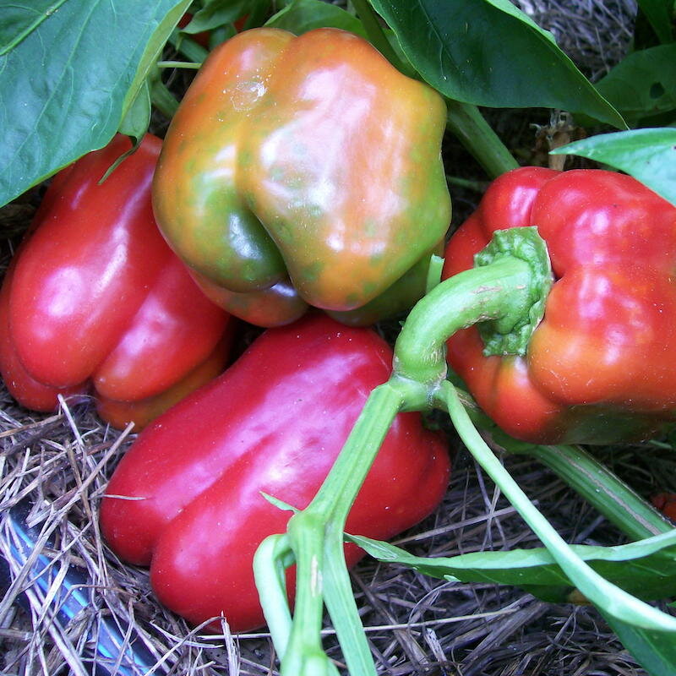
Find the true width of the orange and green bell pepper at <305, 177>. I need it in m.
0.086m

Can I get the width of the bell pepper at <258, 457>? I need it in m.
0.067m

